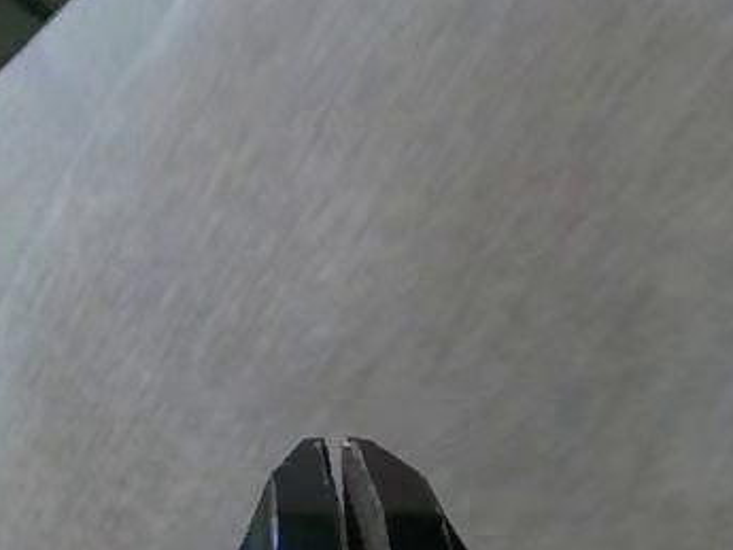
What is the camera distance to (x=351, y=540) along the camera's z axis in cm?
8.0

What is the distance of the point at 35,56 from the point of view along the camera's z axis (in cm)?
54.4

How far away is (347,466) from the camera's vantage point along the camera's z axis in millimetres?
91

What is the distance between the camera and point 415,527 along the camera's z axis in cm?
8.3

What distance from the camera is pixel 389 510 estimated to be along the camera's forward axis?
0.083m

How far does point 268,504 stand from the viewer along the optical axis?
81mm

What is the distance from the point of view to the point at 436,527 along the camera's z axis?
0.085 meters
